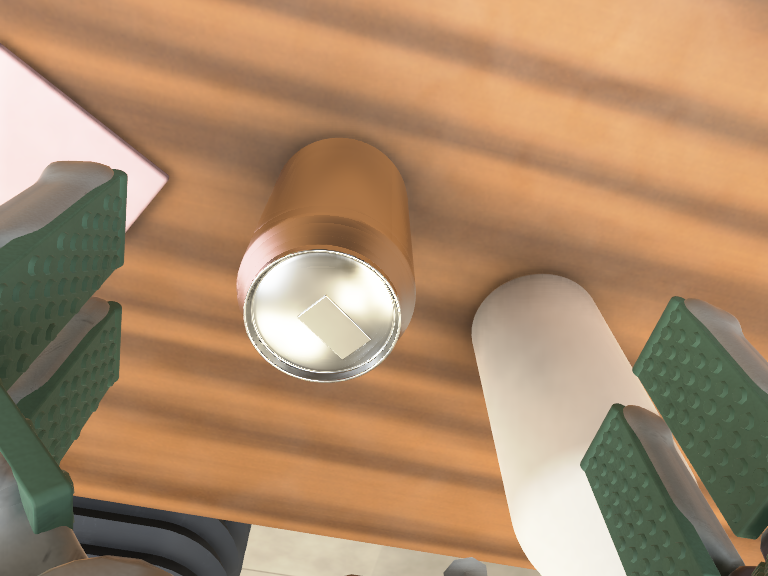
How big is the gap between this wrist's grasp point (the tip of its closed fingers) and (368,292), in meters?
0.07

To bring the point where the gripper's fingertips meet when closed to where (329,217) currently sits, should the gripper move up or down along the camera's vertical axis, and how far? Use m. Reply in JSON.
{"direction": "up", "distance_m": 0.035}

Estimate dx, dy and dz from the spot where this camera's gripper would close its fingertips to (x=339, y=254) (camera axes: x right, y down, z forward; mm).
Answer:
(-15, -22, 64)

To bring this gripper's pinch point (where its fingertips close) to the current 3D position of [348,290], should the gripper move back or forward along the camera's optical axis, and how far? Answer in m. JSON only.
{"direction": "forward", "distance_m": 0.074}

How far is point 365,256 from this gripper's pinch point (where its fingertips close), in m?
0.07

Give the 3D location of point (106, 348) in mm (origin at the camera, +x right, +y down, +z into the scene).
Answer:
(-57, 12, 126)

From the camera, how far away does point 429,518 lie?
43.7cm

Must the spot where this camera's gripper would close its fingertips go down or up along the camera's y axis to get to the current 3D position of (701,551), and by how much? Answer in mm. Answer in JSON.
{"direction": "down", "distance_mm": 36}

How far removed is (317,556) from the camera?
1655 mm

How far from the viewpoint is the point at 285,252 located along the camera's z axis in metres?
0.20

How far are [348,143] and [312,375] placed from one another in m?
0.11

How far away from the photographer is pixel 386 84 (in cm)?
28.9

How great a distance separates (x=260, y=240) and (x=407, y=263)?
5.2cm

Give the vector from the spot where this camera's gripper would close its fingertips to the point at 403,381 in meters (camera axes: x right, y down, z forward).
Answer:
(0.012, 0.047, 0.241)

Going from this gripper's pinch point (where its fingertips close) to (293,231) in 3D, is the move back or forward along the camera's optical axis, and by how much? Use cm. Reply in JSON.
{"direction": "forward", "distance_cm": 7.1}

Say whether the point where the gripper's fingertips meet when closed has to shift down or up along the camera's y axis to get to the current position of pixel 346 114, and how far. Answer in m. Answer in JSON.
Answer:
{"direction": "up", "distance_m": 0.094}

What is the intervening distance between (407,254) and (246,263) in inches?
2.27

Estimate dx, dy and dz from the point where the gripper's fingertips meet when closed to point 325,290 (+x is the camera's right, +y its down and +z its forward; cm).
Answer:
(-2.0, -1.0, 7.4)

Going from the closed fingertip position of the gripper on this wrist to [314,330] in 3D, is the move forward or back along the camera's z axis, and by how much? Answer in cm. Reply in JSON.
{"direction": "forward", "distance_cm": 8.0}

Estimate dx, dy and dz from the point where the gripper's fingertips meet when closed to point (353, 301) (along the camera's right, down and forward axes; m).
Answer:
(-0.011, -0.006, 0.076)
